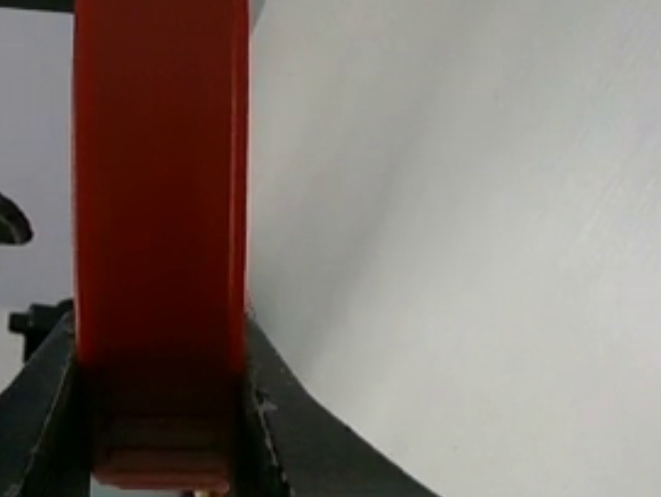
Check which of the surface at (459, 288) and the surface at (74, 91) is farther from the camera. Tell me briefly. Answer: The surface at (459, 288) is the more distant one.
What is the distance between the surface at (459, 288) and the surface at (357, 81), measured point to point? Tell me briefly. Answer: Close to 17 centimetres.
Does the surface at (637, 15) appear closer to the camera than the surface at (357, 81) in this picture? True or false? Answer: true
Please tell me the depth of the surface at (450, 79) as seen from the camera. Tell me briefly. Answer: 47 centimetres or so.
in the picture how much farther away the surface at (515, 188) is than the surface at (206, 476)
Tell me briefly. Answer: The surface at (515, 188) sits 29 centimetres further back.
